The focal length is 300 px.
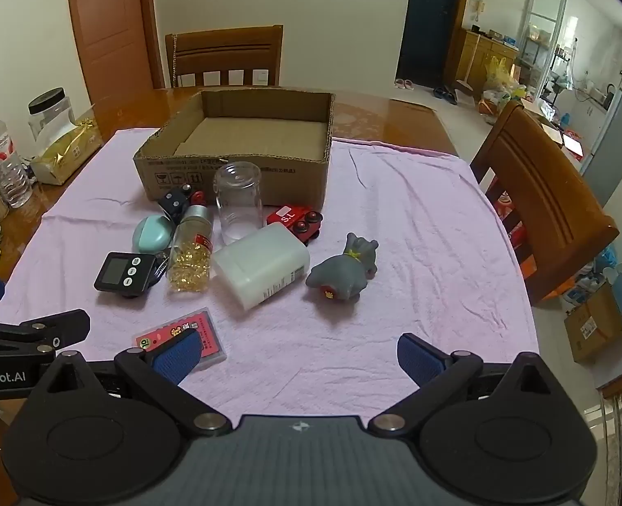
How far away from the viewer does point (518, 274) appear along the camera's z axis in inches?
13.51

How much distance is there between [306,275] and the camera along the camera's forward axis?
32.6cm

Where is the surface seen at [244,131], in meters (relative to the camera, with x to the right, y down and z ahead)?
(-0.116, -0.213, 0.496)

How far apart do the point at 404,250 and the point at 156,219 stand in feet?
1.001

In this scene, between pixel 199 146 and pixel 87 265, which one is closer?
pixel 87 265

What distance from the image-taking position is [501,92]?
8.616 feet

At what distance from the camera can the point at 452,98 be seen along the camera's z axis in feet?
9.330

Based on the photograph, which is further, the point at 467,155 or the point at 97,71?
the point at 467,155

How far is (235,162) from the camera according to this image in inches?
11.99

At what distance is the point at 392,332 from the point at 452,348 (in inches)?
2.65

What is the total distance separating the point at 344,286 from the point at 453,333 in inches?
5.16

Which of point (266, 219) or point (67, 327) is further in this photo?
point (266, 219)

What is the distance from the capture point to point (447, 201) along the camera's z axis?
1.378 ft

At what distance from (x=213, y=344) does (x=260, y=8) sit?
2166 mm

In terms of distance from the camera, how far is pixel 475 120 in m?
2.582

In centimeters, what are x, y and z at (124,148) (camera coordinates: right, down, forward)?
(-35.6, -20.6, 48.1)

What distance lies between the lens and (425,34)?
9.532ft
